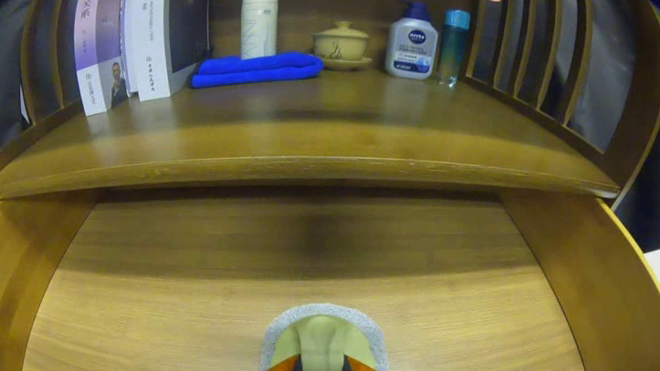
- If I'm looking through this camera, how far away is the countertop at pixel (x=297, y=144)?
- 16.8 centimetres
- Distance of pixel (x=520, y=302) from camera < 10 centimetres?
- no
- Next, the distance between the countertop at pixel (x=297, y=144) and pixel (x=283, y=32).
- 32.8 centimetres
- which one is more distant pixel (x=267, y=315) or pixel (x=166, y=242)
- pixel (x=166, y=242)
